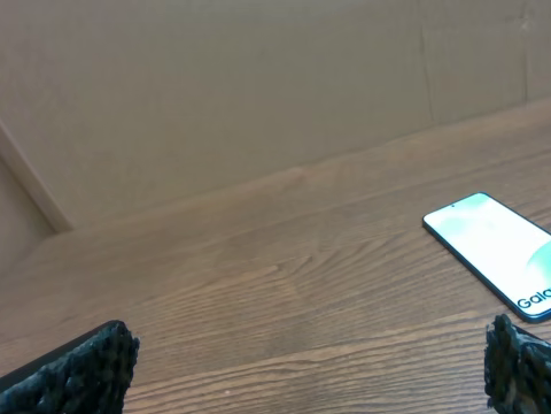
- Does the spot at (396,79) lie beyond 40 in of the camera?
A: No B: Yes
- A: No
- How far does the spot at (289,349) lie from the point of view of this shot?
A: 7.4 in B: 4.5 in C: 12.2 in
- C: 12.2 in
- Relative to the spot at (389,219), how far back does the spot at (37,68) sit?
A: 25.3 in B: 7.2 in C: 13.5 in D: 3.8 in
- B: 7.2 in
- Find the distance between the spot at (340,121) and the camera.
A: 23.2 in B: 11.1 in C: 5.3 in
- A: 23.2 in
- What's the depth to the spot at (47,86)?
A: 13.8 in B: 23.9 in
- B: 23.9 in
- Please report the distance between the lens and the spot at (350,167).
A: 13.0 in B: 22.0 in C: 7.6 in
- B: 22.0 in
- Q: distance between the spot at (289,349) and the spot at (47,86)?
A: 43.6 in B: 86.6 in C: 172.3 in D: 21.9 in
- D: 21.9 in
